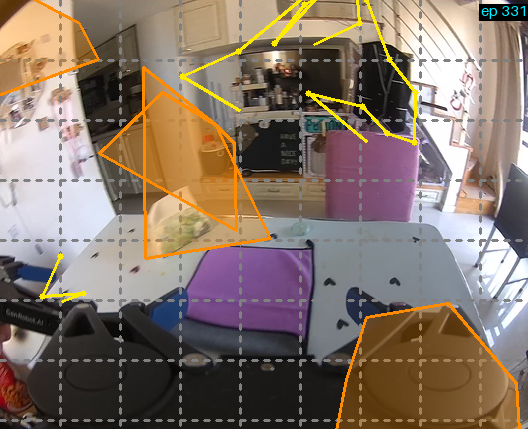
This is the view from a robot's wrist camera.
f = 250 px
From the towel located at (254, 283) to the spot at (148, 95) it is 7.3 ft.
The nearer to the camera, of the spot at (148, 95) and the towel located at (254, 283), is the towel located at (254, 283).
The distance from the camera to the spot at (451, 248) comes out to 5.2 ft.
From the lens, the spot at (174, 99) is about 6.2 ft away.
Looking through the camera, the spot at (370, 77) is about 4.8 ft away.
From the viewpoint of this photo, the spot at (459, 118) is 4.9 ft away.
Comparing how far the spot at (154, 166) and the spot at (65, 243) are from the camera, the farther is the spot at (154, 166).
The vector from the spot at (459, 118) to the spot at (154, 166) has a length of 10.0 ft.
